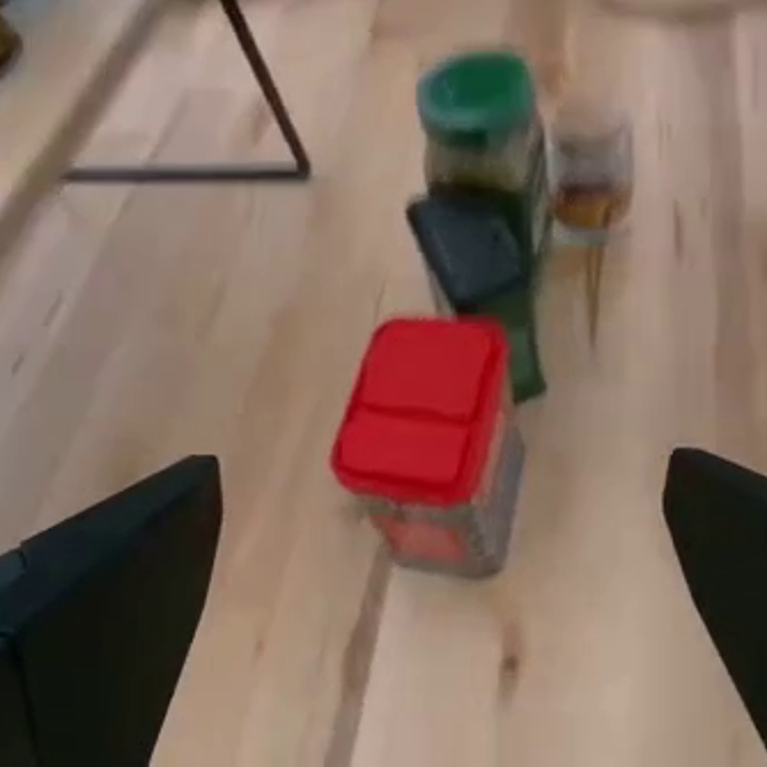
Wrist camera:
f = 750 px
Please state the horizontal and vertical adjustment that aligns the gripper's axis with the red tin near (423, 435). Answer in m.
The alignment correction needed for the red tin near (423, 435) in the tool frame is 0.001 m to the right and 0.046 m down.
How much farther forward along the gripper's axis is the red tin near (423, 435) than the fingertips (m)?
Measured along the approach axis, the fingertips are short of the red tin near (423, 435) by 0.114 m.
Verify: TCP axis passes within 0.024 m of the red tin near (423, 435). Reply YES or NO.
NO.
